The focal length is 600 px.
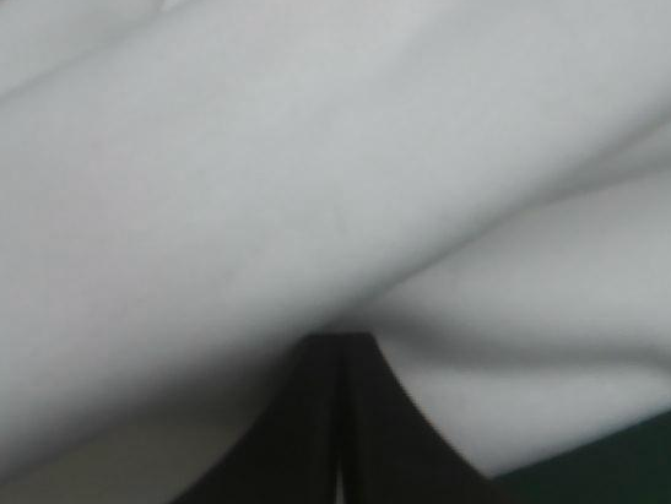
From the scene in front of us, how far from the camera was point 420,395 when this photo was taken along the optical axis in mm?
124

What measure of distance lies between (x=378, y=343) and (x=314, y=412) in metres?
0.04

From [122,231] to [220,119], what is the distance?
2.5cm

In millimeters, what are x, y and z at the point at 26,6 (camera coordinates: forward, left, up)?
(108, 55, 44)

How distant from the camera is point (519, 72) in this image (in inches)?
4.02

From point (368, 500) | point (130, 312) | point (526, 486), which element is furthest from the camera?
point (526, 486)

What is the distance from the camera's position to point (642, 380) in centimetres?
12.5

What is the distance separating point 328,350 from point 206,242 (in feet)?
0.09

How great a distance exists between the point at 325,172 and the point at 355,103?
0.043ft

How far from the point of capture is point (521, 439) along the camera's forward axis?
0.12m

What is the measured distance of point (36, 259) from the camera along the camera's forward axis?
99 mm

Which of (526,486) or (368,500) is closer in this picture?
(368,500)

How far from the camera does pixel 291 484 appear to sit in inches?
2.77

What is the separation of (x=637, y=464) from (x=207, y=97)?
4.59 inches

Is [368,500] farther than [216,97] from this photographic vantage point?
No

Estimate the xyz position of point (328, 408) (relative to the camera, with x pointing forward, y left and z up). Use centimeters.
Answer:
(9.0, 0.1, -2.3)

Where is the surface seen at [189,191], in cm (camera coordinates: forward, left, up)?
(10.1, 2.4, 1.0)

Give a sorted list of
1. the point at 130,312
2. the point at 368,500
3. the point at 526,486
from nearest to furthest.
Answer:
the point at 368,500 < the point at 130,312 < the point at 526,486

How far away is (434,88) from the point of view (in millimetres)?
102

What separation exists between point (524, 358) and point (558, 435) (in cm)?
1.7

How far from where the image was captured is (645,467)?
134 mm

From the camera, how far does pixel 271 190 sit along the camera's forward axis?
0.10 metres

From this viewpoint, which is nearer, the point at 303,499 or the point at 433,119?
the point at 303,499
